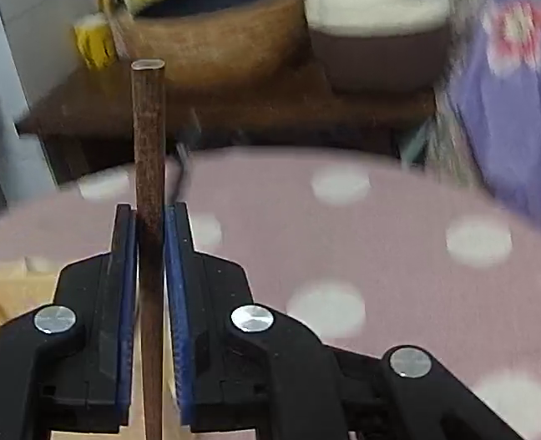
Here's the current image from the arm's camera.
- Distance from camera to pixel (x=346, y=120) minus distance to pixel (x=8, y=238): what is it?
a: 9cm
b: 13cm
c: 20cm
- c
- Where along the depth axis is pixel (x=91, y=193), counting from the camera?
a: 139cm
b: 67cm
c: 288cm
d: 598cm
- b
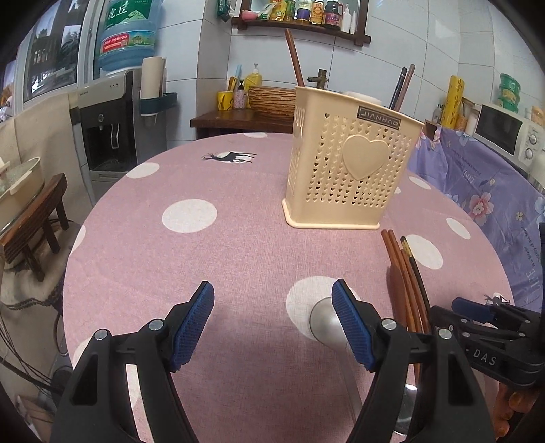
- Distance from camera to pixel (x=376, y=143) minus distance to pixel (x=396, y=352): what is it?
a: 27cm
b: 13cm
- b
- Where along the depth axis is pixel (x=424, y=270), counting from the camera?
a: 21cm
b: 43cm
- a
